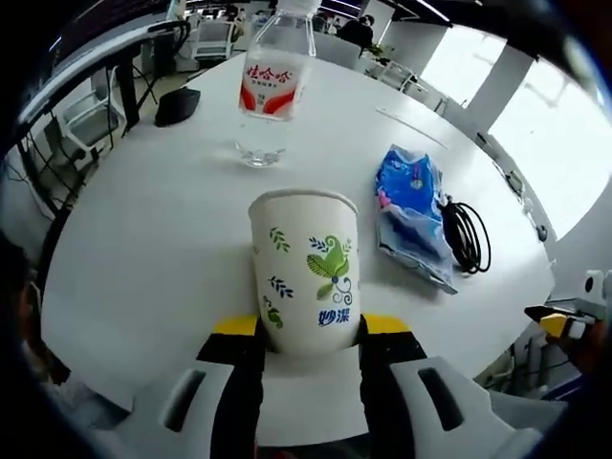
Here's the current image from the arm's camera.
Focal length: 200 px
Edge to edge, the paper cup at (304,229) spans 5.4 centimeters.
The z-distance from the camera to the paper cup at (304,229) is 9.4 centimeters.
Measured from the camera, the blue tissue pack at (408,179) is 23.0 centimeters away.
